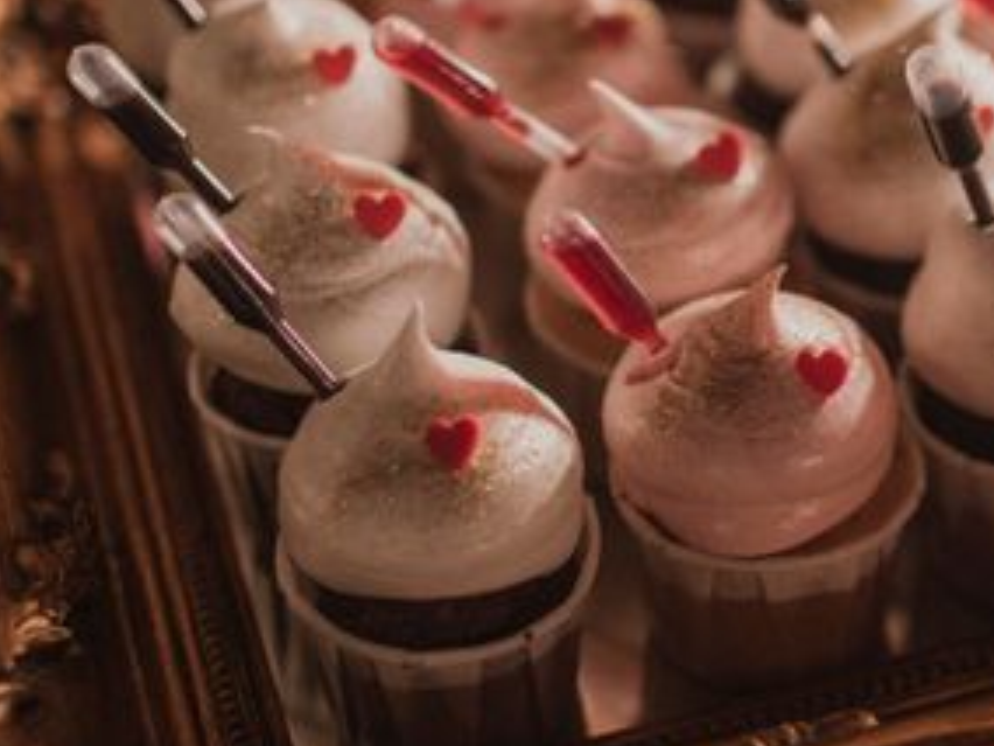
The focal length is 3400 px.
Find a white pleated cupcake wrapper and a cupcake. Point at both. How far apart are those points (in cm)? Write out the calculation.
White pleated cupcake wrapper: pixel (453, 681), depth ≈ 53.4 cm
Cupcake: pixel (439, 558), depth ≈ 52.3 cm
Offset in the image plane ≈ 2.0 cm
Depth offset = 53.4 - 52.3 = 1.1 cm
Total distance = sqrt(offset in the image plane^2 + depth offset^2) = sqrt(2.0^2 + 1.1^2) = 2.3 cm
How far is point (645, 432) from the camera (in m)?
0.541
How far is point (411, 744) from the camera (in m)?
0.545
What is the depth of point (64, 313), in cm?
60.6
